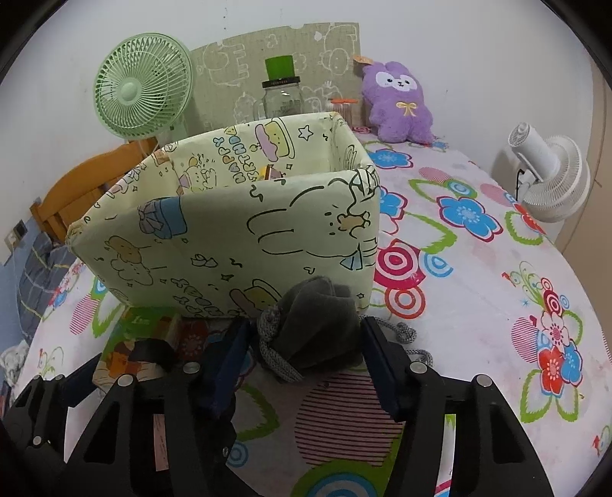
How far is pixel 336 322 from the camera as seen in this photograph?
0.332 ft

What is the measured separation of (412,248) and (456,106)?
0.57 meters

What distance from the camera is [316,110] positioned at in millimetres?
482

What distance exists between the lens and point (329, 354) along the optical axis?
0.10 meters

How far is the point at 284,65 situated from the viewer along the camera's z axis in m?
0.31

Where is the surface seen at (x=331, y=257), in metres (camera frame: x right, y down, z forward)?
(0.013, -0.002, 0.111)

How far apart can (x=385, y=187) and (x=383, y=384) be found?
241mm

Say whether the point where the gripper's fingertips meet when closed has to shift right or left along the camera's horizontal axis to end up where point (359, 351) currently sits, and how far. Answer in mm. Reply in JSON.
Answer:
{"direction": "right", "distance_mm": 27}

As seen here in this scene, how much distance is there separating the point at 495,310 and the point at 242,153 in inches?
10.36

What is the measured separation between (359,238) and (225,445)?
10.6 cm

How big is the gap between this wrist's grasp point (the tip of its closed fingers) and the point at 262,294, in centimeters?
3.0

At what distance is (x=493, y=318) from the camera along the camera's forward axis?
12.7 cm

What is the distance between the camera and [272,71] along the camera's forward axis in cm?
32.0

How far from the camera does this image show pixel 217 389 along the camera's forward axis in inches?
2.70

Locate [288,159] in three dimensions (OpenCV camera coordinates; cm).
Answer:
(-1.5, -10.0, 21.5)

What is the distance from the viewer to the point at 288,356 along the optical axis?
10.4 centimetres

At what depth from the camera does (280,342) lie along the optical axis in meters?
0.10

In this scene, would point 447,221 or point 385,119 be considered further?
point 385,119

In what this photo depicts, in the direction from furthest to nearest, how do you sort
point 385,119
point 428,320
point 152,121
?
point 385,119 → point 152,121 → point 428,320

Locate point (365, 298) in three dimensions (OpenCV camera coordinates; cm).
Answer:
(3.6, 2.1, 13.3)

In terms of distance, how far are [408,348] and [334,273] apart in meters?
0.07

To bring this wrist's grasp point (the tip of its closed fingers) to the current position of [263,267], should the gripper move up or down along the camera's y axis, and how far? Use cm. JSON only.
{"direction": "up", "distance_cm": 3.4}

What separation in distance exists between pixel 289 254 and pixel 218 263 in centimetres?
3.8

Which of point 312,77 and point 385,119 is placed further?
point 312,77

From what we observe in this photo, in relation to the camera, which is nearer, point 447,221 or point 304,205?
point 304,205

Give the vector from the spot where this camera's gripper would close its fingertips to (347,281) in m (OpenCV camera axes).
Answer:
(0.022, -0.026, -0.006)

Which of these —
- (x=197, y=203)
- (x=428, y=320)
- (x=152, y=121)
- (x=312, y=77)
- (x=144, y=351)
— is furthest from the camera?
(x=312, y=77)
